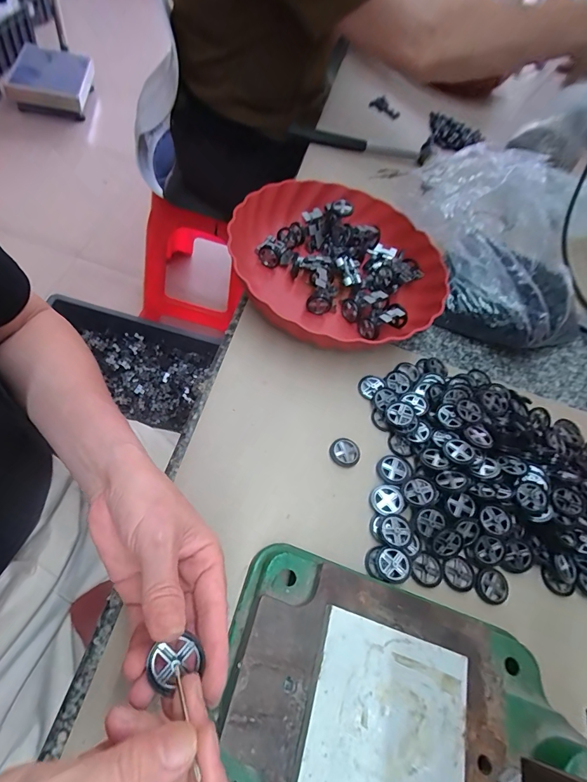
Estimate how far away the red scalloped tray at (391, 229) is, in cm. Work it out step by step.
Edge pixels: (232, 264), (445, 264)
Physical span ≈ 24.8 cm
Span in pixels = 445 − 232 = 213 px
Focal length ≈ 380 px
Depth = focal length × physical span ÷ span in pixels = 380 × 24.8 ÷ 213 = 44.2 cm
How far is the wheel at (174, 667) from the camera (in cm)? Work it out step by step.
Edge pixels: (188, 632), (162, 696)
Physical span ≈ 3.3 cm
Span in pixels = √((188 − 162)² + (696 − 632)²) = 69 px
Depth = focal length × physical span ÷ span in pixels = 380 × 3.3 ÷ 69 = 18.2 cm
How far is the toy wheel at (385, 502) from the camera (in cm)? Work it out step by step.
Edge pixels: (369, 500), (404, 500)
Physical span ≈ 3.1 cm
Span in pixels = 404 − 369 = 35 px
Depth = focal length × physical span ÷ span in pixels = 380 × 3.1 ÷ 35 = 33.7 cm
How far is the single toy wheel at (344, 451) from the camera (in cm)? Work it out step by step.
Edge pixels: (328, 453), (360, 453)
Physical span ≈ 2.9 cm
Span in pixels = 360 − 328 = 32 px
Depth = focal length × physical span ÷ span in pixels = 380 × 2.9 ÷ 32 = 34.4 cm
